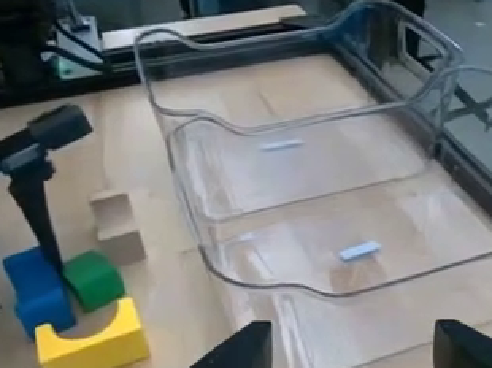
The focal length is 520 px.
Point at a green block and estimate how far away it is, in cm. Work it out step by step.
Location: (91, 275)
Edge pixels: (81, 254), (105, 303)
Size in the image = sqrt((105 - 81)**2 + (303 - 254)**2) = 55 px
Real size ~ 4.1 cm
Depth = focal length * real size / size in the image = 520 * 4.1 / 55 = 38.8 cm
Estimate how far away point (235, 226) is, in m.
0.426
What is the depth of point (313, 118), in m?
0.542
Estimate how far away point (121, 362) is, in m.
0.326
